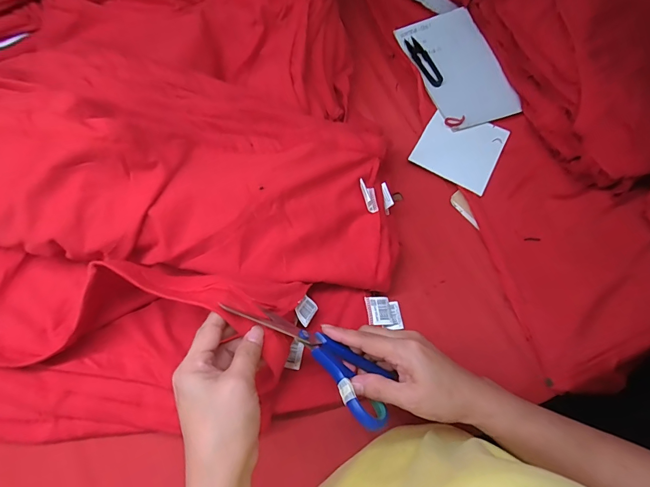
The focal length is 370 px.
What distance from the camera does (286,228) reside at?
38.9 centimetres

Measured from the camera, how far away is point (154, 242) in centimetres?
37.1

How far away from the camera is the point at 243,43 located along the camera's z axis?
1.561 feet

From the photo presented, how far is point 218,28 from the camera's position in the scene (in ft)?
1.548

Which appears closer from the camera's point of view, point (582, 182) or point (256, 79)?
point (256, 79)

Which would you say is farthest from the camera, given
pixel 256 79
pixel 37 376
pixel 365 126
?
pixel 365 126

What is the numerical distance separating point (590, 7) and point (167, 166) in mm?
596

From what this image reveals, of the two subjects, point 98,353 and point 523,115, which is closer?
point 98,353

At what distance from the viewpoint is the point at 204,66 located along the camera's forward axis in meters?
0.434

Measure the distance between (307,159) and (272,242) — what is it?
99 millimetres

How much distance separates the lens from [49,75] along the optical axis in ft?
1.234

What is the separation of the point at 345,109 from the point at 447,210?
195 millimetres

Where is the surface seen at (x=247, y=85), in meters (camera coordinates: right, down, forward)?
(-0.094, -0.192, 0.443)

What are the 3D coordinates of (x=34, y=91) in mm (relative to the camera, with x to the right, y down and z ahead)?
(-286, -150, 360)

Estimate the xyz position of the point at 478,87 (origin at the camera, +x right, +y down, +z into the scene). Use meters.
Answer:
(0.231, -0.234, 0.549)

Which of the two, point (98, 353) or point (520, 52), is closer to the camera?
point (98, 353)

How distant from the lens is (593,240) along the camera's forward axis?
0.461m

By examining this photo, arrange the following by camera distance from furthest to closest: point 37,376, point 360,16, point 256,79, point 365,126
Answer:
point 360,16 → point 365,126 → point 256,79 → point 37,376

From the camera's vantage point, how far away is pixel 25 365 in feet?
1.187

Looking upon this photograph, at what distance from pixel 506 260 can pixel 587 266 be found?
0.345ft

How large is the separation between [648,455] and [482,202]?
295mm

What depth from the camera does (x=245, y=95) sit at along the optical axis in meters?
0.433

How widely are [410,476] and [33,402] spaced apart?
14.16 inches
